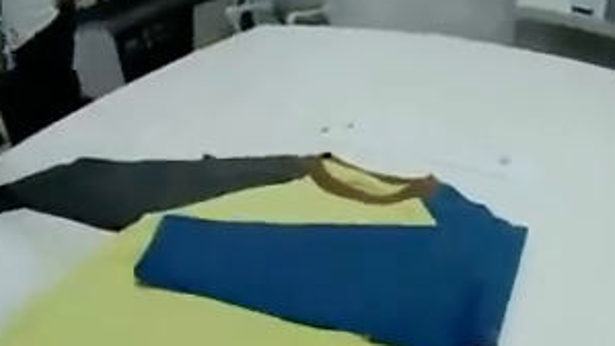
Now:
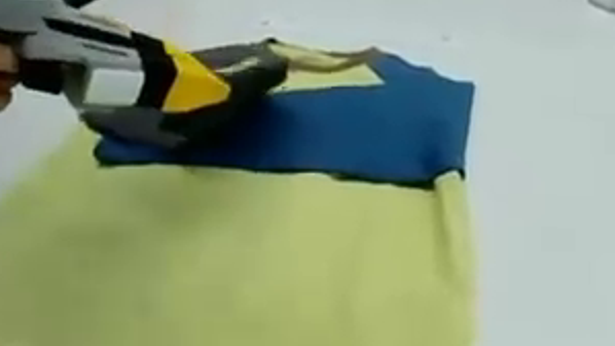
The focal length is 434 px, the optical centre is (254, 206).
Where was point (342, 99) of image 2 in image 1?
[389, 243]
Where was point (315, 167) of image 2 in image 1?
[348, 325]
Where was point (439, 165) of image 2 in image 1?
[472, 339]
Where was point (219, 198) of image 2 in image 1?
[249, 344]
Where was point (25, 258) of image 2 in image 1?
out of view
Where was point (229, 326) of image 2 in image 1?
out of view
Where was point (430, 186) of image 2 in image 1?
out of view
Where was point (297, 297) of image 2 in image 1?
out of view
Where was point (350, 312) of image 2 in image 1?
out of view
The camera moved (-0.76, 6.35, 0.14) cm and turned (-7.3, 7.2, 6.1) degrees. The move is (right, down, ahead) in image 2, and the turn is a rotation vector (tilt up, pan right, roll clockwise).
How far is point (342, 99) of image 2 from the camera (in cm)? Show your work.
Match in image 1: (389, 243)
Lens distortion: small
Without the rotation = (389, 243) rotated by (7.3, -7.2, -6.1) degrees = (331, 176)
Shift in y = 176 − 99 = 77 px
Pixels from centre = 176 − 206 = -30 px
Depth = (focal length × move down − pixels from centre × move ahead) / shift = (434 × 6.35 − (-30) × 0.14) / 77 = (2755.9 − (-4.2)) / 77 = 2760.1 / 77 = 35.8 cm
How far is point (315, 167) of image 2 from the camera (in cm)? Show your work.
Match in image 1: (348, 325)
Lens distortion: small
Without the rotation = (348, 325) rotated by (7.3, -7.2, -6.1) degrees = (299, 258)
Shift in y = 258 − 167 = 91 px
Pixels from centre = 258 − 206 = 52 px
Depth = (focal length × move down − pixels from centre × move ahead) / shift = (434 × 6.35 − 52 × 0.14) / 91 = (2755.9 − 7.28) / 91 = 2748.62 / 91 = 30.2 cm
